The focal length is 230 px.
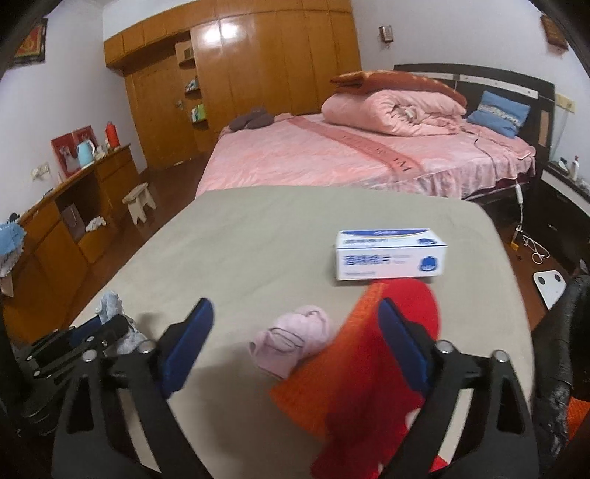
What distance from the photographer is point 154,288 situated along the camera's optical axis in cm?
25.0

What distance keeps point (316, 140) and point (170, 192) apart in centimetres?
191.3

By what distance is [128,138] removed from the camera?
254.9cm

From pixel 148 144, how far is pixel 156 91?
0.918 m

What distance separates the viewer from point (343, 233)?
23.2 centimetres

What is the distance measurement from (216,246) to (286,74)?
3.121m

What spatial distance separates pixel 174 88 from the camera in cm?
249.8

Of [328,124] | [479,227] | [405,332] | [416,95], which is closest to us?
[405,332]

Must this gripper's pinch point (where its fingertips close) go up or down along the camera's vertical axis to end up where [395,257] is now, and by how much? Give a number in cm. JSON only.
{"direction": "up", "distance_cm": 2.2}

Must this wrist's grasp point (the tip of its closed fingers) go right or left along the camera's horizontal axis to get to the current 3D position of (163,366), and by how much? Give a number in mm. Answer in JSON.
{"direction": "left", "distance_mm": 47}

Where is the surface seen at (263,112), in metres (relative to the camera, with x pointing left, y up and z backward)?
(0.270, 1.073, -1.642)

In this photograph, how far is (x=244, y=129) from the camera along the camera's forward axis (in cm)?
159.0

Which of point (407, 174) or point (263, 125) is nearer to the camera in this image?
point (407, 174)

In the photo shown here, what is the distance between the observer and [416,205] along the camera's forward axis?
0.313 m

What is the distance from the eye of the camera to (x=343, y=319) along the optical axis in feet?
0.620

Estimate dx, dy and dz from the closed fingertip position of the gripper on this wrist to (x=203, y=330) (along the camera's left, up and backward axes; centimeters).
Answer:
(4.4, -0.4, 3.7)

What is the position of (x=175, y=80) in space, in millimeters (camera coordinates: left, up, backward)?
(1837, 2461, -2425)

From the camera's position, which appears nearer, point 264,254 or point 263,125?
point 264,254

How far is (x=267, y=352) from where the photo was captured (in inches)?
5.66

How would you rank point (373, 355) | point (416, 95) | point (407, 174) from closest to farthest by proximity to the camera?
point (373, 355) → point (407, 174) → point (416, 95)

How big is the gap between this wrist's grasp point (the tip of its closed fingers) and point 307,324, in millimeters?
35

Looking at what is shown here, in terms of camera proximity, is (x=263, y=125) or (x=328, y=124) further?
(x=263, y=125)

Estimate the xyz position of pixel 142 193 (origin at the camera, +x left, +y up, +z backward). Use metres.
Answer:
(1.392, 0.434, -1.680)

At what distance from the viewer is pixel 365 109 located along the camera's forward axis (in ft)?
2.868

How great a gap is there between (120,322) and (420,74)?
2692 millimetres

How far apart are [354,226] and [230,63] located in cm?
312.1

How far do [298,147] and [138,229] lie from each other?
153.9 cm
